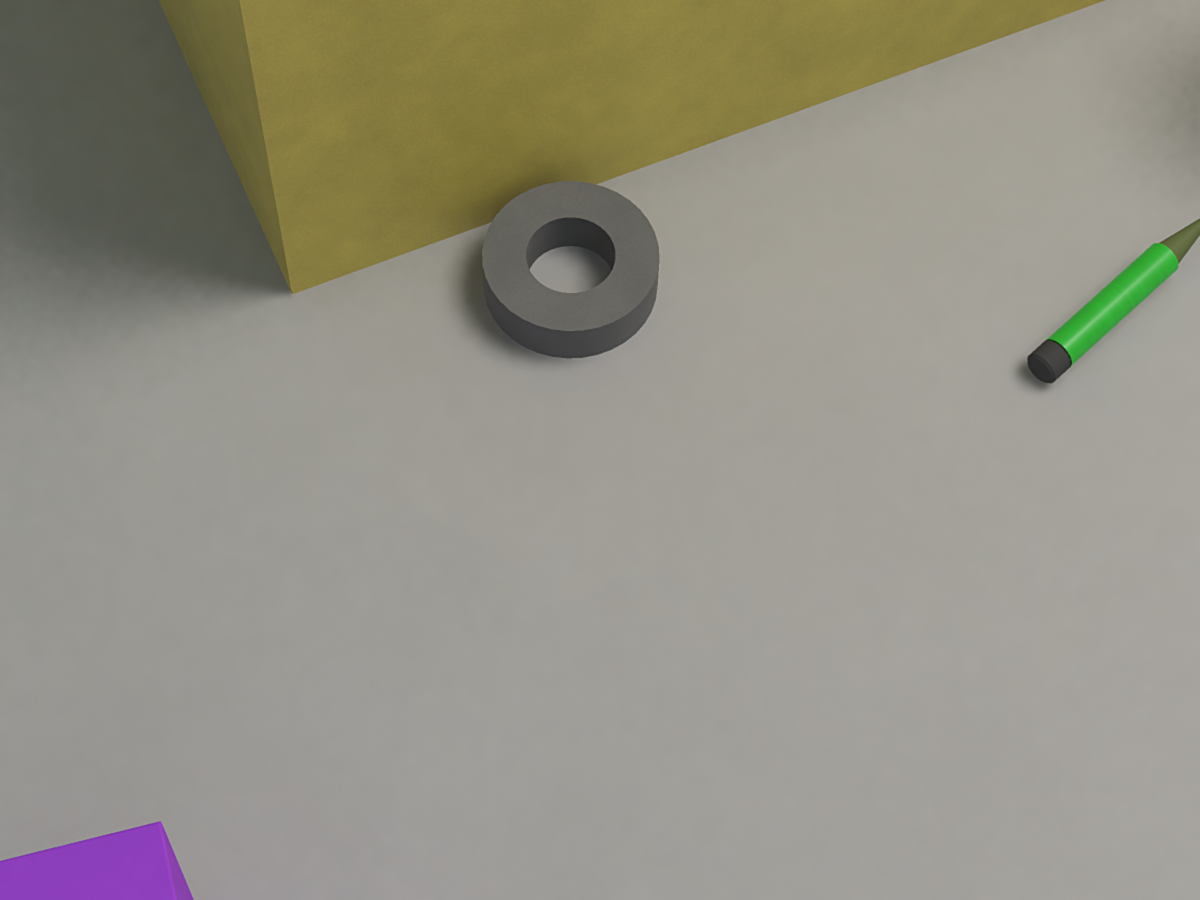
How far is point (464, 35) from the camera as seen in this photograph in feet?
2.640

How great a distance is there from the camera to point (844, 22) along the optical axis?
2.934ft

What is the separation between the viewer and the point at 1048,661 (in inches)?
32.56

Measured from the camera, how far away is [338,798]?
800 millimetres

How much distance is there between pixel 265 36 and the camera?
76.2 centimetres

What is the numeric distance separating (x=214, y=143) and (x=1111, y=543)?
0.360 metres

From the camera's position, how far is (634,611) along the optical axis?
2.734 ft

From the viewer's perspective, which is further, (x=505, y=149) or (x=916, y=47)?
(x=916, y=47)

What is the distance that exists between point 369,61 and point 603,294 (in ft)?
0.420

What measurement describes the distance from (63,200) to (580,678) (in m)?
0.269

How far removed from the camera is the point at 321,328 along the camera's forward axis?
0.884m

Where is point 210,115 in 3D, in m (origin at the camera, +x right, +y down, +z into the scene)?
(-0.147, -0.126, 0.927)

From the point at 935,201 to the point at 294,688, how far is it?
11.78 inches

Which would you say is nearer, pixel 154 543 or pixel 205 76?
pixel 154 543

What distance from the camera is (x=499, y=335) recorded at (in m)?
0.884

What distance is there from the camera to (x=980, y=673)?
82.5 cm

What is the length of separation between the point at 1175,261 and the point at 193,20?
1.187ft

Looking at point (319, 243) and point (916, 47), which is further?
point (916, 47)

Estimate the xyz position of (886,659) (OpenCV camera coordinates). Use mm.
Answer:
(96, 70, 827)

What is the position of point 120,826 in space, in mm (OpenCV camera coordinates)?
(-155, 121, 795)

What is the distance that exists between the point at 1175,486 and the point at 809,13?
0.211m
